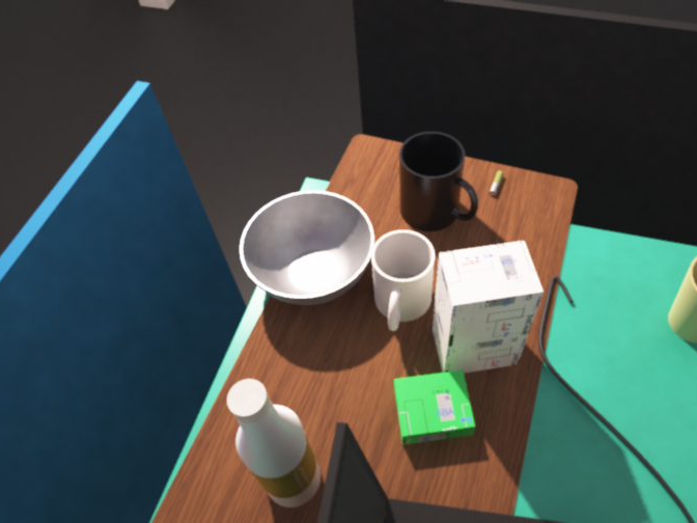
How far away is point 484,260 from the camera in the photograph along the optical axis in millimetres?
587

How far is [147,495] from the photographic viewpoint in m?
1.087

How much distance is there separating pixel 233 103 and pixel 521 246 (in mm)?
2022

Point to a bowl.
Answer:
(307, 247)

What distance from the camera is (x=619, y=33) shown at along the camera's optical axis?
2.932 ft

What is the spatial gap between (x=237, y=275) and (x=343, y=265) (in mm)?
1170

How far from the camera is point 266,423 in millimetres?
473

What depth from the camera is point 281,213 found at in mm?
801

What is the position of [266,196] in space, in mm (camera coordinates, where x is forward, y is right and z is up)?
(2098, -291, 231)

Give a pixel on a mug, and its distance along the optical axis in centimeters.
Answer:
(433,193), 75.8 centimeters

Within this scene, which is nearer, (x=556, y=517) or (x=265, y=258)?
(x=556, y=517)

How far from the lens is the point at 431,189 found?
0.751 metres

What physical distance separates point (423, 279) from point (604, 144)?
0.610m

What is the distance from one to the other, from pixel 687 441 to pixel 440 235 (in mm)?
396

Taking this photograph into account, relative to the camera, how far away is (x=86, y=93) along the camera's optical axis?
8.211 ft

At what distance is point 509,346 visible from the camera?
651mm

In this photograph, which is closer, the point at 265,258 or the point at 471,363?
the point at 471,363

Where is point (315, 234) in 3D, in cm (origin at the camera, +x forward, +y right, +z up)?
(82.0, -4.5, 3.8)
